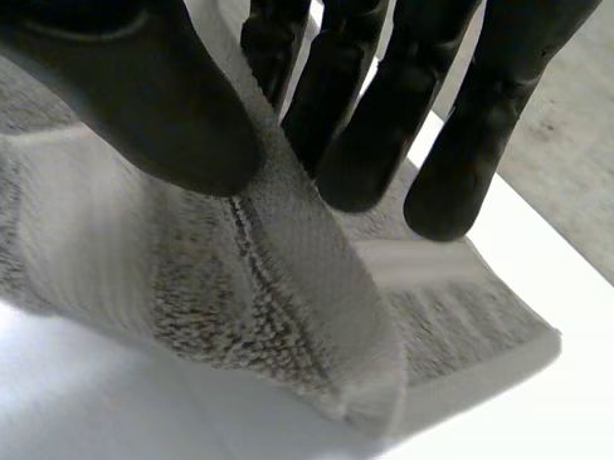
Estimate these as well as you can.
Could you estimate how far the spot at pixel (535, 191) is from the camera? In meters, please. The depth is 0.598 meters.
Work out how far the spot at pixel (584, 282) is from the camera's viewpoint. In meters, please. Roughly 0.523 meters from the viewpoint.
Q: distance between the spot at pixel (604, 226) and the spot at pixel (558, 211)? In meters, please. I'd say 0.050 meters.
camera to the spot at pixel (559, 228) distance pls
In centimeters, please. 58.8 centimeters.
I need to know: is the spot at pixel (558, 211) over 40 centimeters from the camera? Yes
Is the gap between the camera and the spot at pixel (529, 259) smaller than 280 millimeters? No
